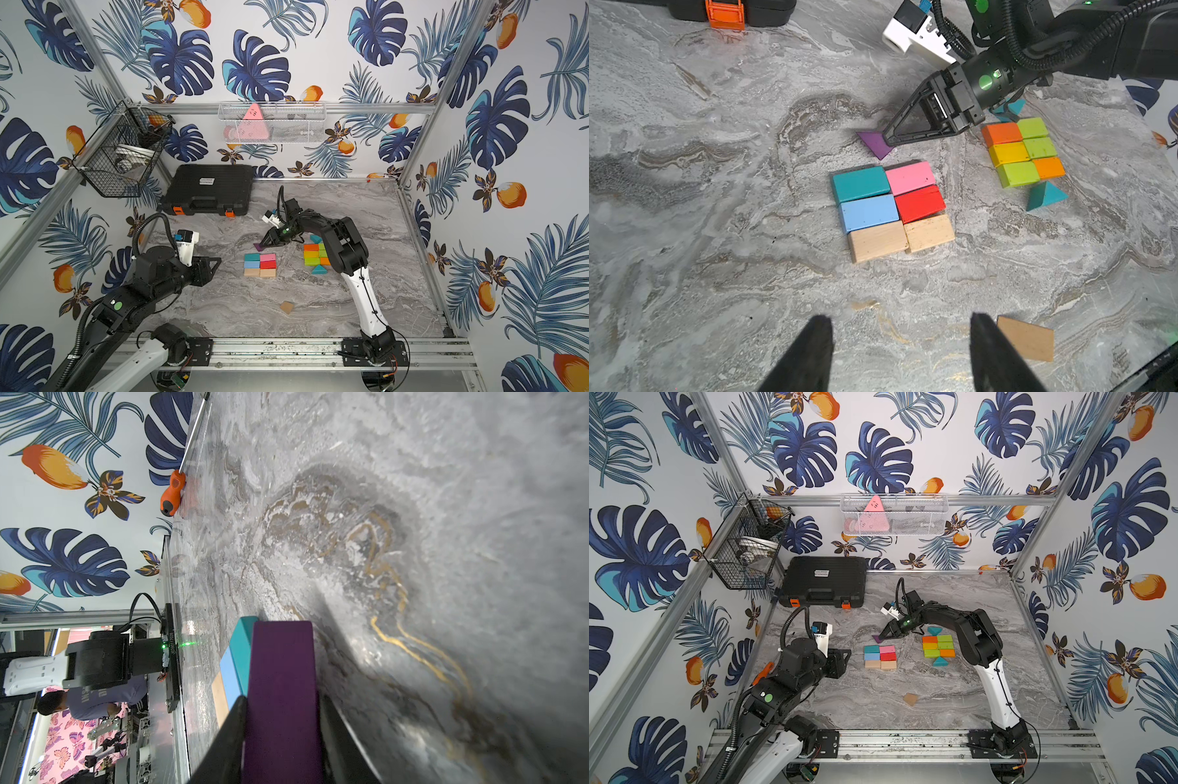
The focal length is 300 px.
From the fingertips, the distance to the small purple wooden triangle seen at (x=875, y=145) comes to 0.283m.
